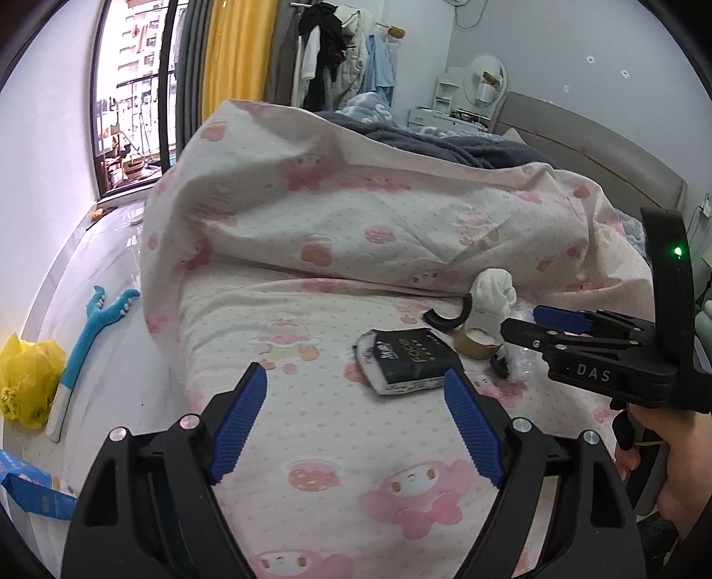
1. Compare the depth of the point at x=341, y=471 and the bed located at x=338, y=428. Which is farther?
Looks like the bed located at x=338, y=428.
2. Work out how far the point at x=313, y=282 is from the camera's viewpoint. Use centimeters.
The camera is 26.1 centimeters from the point at x=313, y=282.
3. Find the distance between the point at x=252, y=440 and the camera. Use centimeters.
Roughly 14.9 centimeters.
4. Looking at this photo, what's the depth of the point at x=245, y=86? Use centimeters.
Roughly 127.9 centimeters.
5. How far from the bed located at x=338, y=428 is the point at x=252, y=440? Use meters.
That's roughly 0.057 meters.
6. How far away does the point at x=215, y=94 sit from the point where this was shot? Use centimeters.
119.6 centimeters.
